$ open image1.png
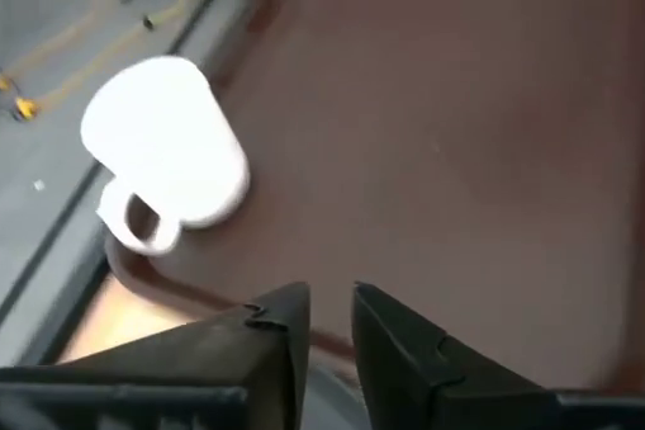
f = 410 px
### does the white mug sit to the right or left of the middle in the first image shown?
left

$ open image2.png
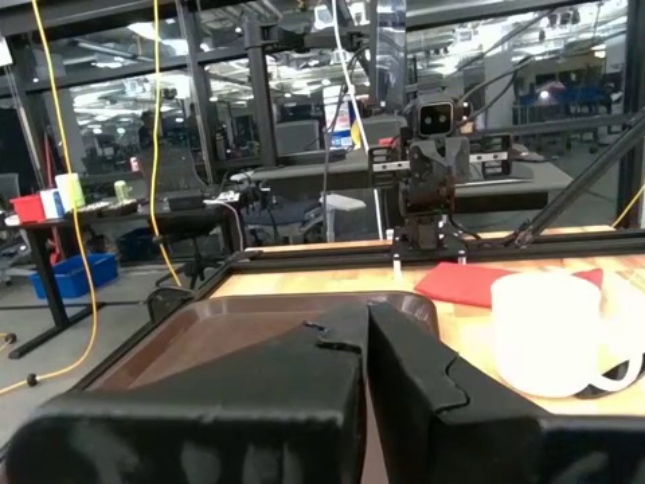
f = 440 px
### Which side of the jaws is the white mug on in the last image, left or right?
right

